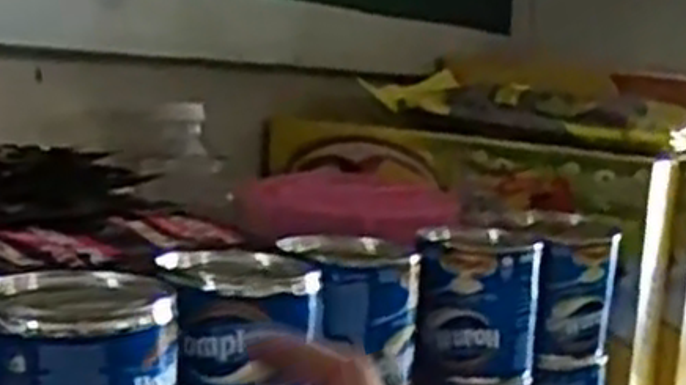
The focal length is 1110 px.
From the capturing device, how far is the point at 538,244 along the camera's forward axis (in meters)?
0.622

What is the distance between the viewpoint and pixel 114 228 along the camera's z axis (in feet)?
1.908

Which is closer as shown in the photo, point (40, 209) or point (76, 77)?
point (40, 209)

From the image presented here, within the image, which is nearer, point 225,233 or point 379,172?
point 225,233

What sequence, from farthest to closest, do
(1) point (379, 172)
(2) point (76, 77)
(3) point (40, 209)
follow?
1. (1) point (379, 172)
2. (2) point (76, 77)
3. (3) point (40, 209)

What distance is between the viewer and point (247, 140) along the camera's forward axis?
0.864m

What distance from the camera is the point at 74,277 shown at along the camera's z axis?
0.445 meters

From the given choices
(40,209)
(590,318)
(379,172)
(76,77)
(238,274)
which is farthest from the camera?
(379,172)

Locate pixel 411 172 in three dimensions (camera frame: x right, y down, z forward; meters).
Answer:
(0.051, -0.015, 0.815)

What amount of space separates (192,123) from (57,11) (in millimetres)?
127

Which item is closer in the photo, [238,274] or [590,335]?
[238,274]

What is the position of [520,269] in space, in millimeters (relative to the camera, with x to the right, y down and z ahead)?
(99, 43, 613)

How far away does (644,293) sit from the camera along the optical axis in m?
0.753

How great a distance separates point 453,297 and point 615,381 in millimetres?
187

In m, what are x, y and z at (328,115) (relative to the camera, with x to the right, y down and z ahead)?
(-0.010, -0.059, 0.872)

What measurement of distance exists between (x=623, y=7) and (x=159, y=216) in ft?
2.340

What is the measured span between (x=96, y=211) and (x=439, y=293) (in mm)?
185

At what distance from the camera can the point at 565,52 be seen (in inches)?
47.66

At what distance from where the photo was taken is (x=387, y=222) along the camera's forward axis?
0.745m

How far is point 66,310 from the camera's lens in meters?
0.412

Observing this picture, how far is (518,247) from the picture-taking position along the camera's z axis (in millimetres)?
612

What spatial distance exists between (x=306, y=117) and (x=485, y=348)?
326mm

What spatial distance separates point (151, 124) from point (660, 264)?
362mm
